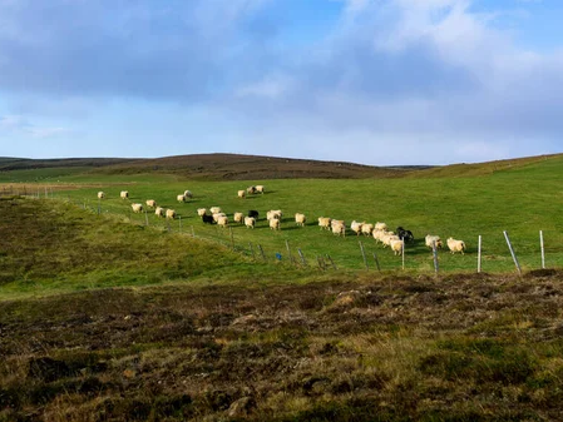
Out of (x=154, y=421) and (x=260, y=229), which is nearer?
(x=154, y=421)

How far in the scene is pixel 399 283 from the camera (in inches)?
818

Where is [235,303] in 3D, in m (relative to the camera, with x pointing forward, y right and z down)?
(20.36, -1.84, 3.68)

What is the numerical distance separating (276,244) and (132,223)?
600 inches

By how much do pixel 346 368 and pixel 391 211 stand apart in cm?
4107

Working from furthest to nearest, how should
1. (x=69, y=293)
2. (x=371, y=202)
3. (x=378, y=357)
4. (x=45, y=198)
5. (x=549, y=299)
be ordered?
(x=45, y=198) → (x=371, y=202) → (x=69, y=293) → (x=549, y=299) → (x=378, y=357)

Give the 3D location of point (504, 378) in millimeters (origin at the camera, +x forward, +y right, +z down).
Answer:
(8225, 3562, 2682)

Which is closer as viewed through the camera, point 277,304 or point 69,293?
point 277,304

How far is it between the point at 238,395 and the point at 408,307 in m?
8.61

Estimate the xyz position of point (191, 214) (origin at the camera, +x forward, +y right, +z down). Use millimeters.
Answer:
(52445, -9220, 389)

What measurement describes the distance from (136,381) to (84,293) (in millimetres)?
18762

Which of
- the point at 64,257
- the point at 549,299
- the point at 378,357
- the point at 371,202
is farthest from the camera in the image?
the point at 371,202

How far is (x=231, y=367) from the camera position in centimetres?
1004

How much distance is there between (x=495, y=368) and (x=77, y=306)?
19.6 m

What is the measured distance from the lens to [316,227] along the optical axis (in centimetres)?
4496

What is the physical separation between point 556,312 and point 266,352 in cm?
736

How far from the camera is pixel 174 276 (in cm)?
3271

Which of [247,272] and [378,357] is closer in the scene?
[378,357]

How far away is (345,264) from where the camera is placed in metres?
31.3

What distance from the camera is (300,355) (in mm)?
10518

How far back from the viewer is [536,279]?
61.5 ft

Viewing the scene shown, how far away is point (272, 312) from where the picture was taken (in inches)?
674

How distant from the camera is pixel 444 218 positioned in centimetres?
4434
